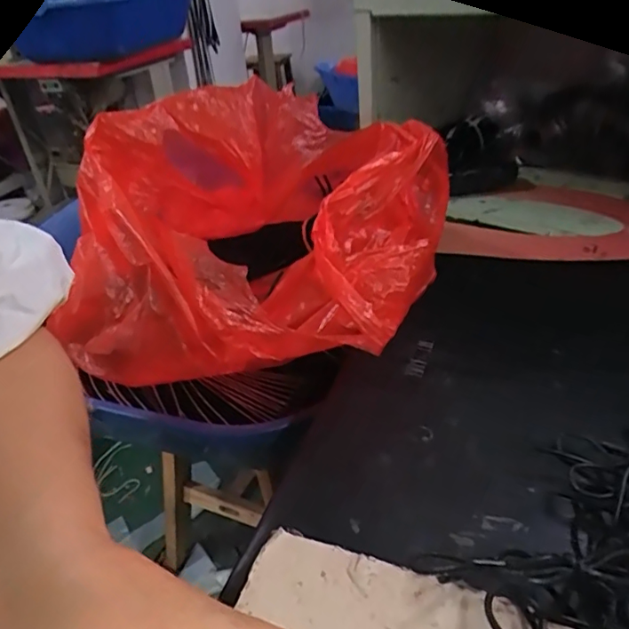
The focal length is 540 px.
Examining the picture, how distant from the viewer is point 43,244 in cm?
32.1

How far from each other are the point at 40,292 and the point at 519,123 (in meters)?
0.644

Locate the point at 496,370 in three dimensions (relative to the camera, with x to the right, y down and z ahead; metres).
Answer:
(0.133, 0.041, 0.396)

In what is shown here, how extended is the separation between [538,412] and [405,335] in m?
0.110

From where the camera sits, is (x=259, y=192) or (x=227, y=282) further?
(x=259, y=192)

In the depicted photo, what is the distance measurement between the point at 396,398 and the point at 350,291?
0.103 metres

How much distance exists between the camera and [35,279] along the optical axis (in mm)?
288

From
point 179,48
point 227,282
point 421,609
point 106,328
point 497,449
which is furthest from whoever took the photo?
point 179,48

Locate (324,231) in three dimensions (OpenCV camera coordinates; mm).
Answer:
(6, -46, 296)

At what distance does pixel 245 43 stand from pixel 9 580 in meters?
2.841

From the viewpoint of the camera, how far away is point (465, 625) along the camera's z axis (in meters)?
0.220

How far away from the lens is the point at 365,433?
342 mm

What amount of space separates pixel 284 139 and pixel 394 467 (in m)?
0.314

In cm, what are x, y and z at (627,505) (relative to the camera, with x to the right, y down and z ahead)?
(16.1, 9.8, 27.8)

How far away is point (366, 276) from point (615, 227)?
36.7 cm

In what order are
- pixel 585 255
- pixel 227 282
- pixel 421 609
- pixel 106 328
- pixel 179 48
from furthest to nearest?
pixel 179 48 > pixel 585 255 > pixel 106 328 > pixel 227 282 > pixel 421 609

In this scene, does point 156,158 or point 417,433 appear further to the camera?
point 156,158

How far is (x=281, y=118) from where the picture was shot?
1.608ft

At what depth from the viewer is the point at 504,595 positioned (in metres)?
0.229

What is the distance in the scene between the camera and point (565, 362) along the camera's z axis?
397mm

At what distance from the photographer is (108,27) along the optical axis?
161.7 centimetres

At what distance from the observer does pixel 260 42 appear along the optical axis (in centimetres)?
262.3

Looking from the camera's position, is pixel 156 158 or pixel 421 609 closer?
pixel 421 609
